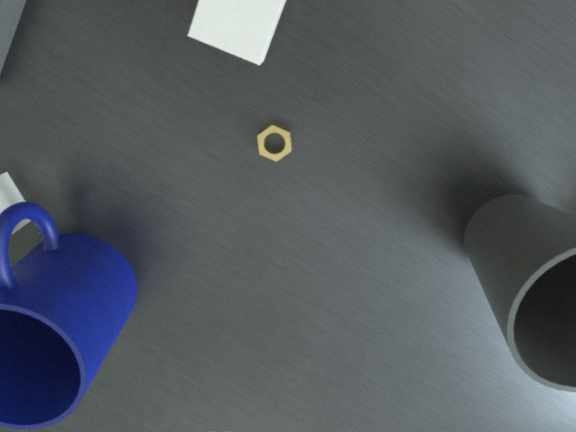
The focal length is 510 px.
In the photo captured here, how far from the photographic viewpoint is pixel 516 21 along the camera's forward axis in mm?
284

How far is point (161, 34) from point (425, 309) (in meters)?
0.244

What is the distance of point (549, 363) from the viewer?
0.260m

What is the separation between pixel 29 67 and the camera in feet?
0.970

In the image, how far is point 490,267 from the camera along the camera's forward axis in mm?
270

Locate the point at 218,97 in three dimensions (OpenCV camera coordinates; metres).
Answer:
(-0.042, -0.071, 0.301)

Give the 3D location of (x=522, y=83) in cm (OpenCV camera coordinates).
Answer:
(13.7, -7.8, 29.6)

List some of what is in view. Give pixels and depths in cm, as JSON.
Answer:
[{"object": "nut", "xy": [271, 152], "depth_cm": 30.4}, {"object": "block", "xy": [239, 16], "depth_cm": 24.9}, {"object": "mug", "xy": [21, 349], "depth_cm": 31.9}]

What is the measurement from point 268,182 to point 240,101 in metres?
0.053

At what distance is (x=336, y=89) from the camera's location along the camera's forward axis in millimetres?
298

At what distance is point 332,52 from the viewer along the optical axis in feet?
0.955

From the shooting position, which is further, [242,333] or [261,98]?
[242,333]

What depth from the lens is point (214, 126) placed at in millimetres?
307

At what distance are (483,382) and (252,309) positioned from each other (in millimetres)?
177

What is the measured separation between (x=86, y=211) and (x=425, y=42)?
23.3 cm

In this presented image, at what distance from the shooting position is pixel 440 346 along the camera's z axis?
0.360 metres

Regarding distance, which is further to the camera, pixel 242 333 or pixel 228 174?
pixel 242 333
